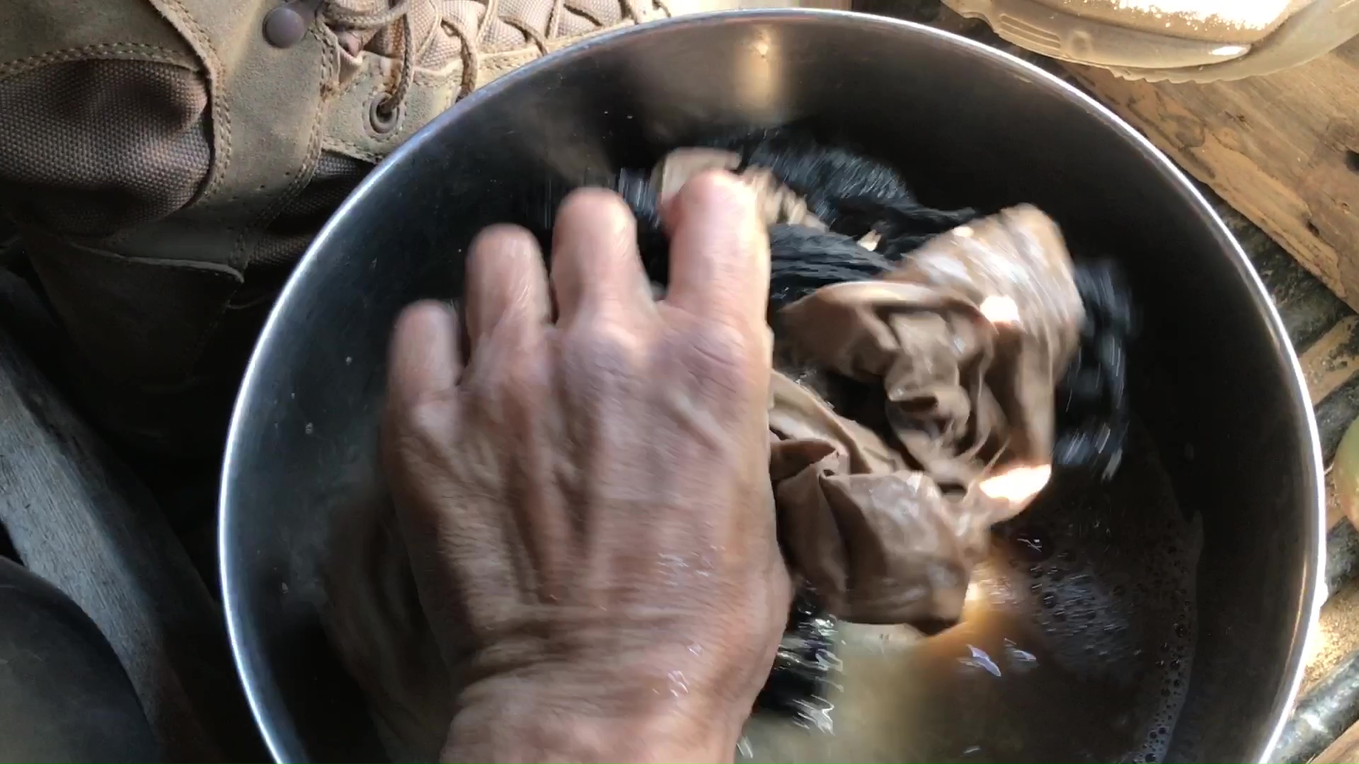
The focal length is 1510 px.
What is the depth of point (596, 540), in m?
0.323
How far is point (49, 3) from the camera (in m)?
0.334
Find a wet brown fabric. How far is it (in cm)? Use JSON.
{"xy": [933, 411], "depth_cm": 36.3}
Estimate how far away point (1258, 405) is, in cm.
38.0
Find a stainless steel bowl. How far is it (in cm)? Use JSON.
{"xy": [897, 117], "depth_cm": 42.9}
